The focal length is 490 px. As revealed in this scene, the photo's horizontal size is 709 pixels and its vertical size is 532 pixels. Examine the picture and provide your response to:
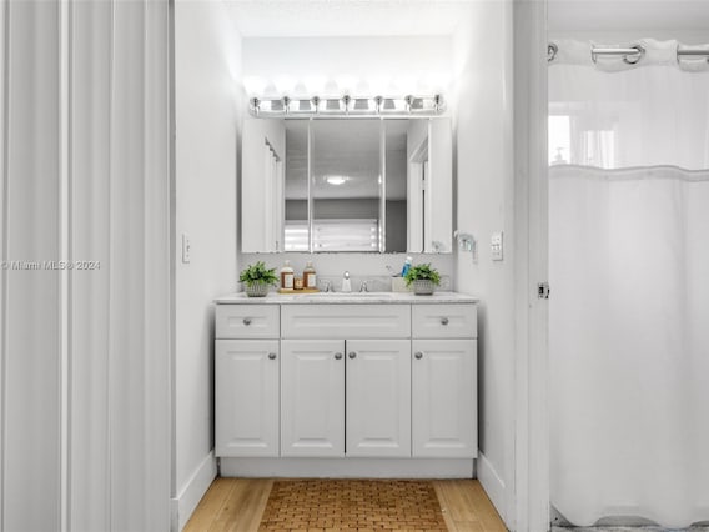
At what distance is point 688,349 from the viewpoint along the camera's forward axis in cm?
191

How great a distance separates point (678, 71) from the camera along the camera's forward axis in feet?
6.25

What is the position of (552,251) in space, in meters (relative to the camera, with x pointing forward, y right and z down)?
(1.89, 0.76, -0.06)

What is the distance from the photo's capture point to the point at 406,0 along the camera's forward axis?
255 cm

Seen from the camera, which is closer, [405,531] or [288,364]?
[405,531]

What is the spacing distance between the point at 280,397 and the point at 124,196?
4.40 feet

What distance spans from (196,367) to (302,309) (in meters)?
0.53

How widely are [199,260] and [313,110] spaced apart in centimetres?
124

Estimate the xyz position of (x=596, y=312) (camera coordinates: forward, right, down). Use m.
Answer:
(1.89, 0.92, 0.18)

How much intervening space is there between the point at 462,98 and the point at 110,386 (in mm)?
2271

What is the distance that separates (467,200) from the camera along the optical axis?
2543 millimetres

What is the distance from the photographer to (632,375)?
1.89 meters

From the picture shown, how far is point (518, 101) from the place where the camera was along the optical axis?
71.4 inches

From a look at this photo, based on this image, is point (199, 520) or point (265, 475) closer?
point (199, 520)

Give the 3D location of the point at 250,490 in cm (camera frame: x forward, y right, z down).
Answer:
(214, -46, 100)

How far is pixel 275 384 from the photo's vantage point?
222cm

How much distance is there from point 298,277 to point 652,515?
6.44 ft

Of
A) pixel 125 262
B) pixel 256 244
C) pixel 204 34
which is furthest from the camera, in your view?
pixel 256 244

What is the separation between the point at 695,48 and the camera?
73.5 inches

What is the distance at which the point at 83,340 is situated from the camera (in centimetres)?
91

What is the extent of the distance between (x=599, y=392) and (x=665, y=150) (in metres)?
0.96

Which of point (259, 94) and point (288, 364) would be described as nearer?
point (288, 364)

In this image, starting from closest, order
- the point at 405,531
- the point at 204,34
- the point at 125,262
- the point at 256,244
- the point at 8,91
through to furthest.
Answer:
1. the point at 8,91
2. the point at 125,262
3. the point at 405,531
4. the point at 204,34
5. the point at 256,244
